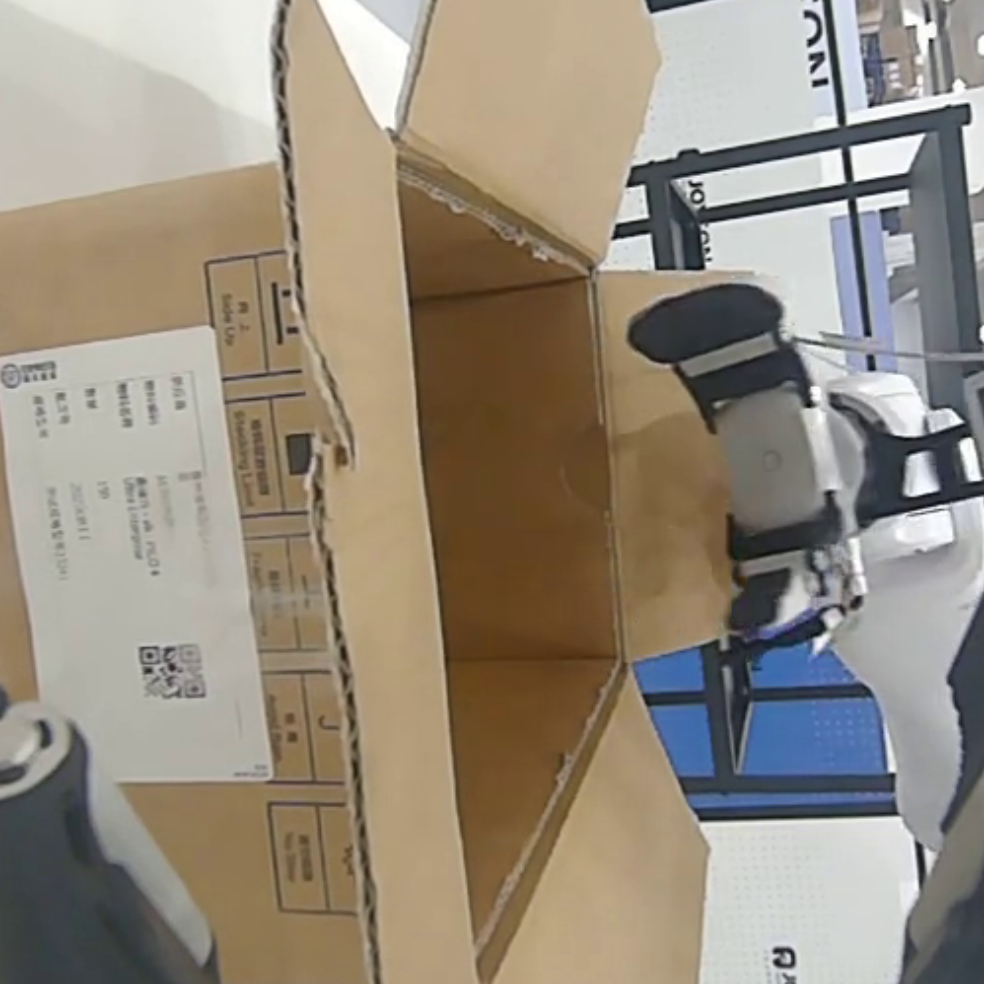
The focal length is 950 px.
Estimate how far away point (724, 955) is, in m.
3.428
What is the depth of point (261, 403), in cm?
25.2
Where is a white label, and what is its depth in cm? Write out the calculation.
Location: (109, 432)
Opposite edges: (102, 341), (160, 781)
Apparent size = sqrt((160 - 102)**2 + (781 - 341)**2) = 444 px
True size ~ 12.7 cm
Distance = focal length * true size / apparent size = 950 * 12.7 / 444 = 27.2 cm
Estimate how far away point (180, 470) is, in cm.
26.0
